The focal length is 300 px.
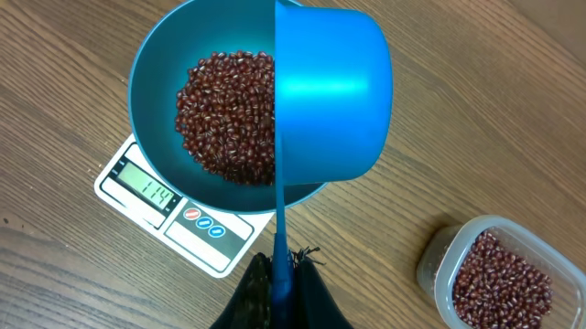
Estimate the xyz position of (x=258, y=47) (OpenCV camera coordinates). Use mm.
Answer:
(-29, -105, 268)

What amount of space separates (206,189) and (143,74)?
9.6cm

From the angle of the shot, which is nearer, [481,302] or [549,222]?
[481,302]

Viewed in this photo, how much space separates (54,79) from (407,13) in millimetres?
393

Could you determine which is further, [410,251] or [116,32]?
[410,251]

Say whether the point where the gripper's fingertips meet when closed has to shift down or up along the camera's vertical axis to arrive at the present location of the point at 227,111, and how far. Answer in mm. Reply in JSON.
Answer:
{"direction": "up", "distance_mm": 81}

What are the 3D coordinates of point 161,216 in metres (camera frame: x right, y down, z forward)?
(-0.121, 0.050, 0.278)

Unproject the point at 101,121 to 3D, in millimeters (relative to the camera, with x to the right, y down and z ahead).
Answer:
(-187, -41, 291)

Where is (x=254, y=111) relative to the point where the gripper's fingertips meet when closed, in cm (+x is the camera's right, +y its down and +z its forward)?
(-3.2, -8.1, 16.9)

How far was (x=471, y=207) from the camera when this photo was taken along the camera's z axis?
1.157ft

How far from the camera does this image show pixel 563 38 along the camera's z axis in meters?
0.395

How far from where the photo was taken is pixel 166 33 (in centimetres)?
21.6

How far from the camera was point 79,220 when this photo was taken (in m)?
0.281

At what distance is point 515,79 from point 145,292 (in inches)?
19.64

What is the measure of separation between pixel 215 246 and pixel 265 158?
0.326ft

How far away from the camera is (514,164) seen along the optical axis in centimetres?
36.7

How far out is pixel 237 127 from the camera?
259 mm

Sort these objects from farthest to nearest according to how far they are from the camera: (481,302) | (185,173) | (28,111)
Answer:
(481,302) → (28,111) → (185,173)

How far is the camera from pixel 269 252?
0.309m

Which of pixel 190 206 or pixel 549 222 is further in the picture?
pixel 549 222

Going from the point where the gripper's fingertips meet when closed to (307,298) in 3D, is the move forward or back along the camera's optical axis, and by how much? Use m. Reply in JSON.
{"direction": "back", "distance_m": 0.029}

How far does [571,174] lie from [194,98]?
1.542 feet

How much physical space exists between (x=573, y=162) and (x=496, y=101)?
13.4cm

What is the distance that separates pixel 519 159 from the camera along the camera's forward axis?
0.369m

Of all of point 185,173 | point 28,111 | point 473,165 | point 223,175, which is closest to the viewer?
point 185,173

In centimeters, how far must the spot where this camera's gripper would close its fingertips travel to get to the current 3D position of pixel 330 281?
24.5

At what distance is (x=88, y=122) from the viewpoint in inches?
11.37
